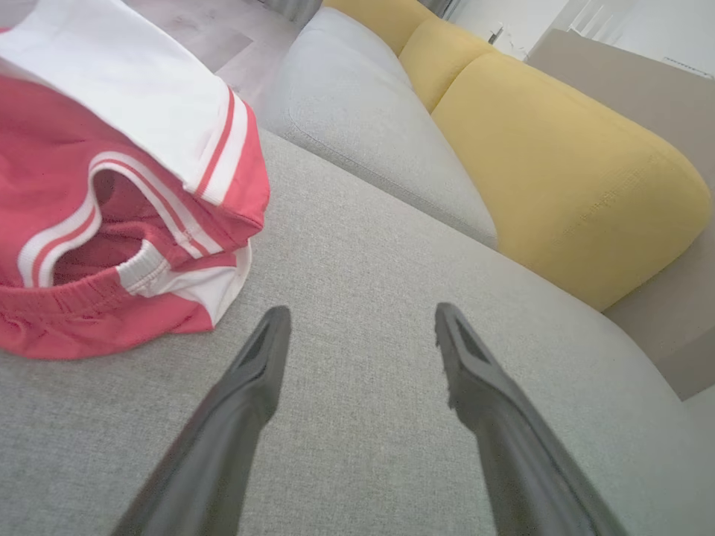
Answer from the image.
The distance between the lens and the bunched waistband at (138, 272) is 0.167 metres.
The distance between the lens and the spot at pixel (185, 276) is 0.196 metres.
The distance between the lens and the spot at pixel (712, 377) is 0.774 metres.
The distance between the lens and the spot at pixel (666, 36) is 1.387 metres.
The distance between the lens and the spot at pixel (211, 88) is 0.199 metres.
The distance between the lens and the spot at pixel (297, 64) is 0.953 metres.
